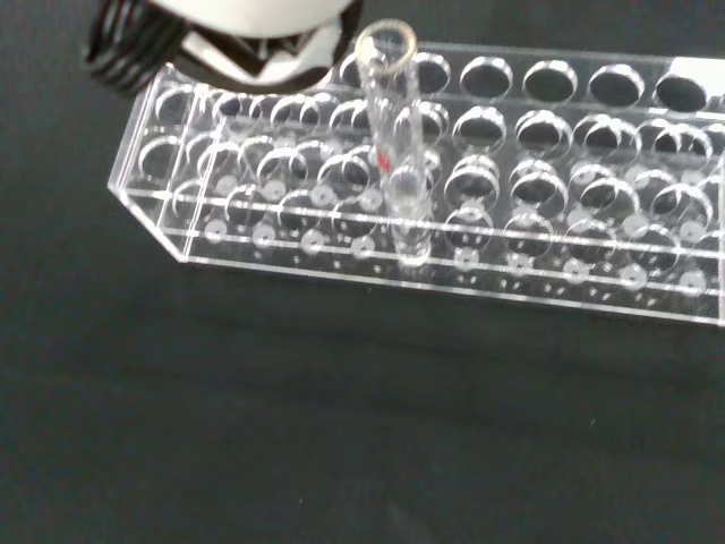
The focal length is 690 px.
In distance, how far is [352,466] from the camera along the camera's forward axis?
28.8 cm

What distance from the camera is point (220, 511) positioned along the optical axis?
0.287m

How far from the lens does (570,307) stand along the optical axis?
0.997 ft

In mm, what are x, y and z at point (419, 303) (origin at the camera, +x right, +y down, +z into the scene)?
(24, 14, 311)

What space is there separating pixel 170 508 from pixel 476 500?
126mm

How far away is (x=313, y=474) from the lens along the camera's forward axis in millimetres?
289

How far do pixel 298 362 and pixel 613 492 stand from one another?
0.139 meters

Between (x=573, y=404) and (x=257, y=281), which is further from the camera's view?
(x=257, y=281)

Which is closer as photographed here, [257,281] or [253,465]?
[253,465]

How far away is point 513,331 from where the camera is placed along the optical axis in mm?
302

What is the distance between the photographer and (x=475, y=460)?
28.5 centimetres

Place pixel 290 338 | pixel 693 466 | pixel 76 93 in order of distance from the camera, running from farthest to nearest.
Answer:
pixel 76 93
pixel 290 338
pixel 693 466

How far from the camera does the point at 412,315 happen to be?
30.9cm

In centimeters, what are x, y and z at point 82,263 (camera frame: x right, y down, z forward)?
(-13.6, -0.5, 33.5)

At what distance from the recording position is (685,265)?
0.291 metres

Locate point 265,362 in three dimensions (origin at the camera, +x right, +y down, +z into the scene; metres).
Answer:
(-0.045, 0.040, 0.308)

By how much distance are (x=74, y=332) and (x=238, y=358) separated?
0.080 meters

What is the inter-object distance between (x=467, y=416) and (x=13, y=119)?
0.925 feet

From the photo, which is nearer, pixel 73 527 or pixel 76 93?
pixel 73 527

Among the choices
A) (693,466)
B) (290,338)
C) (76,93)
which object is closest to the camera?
(693,466)

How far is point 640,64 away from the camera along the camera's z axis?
0.270 meters

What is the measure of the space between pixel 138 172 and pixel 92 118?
11.8 cm

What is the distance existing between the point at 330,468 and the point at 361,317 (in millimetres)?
67
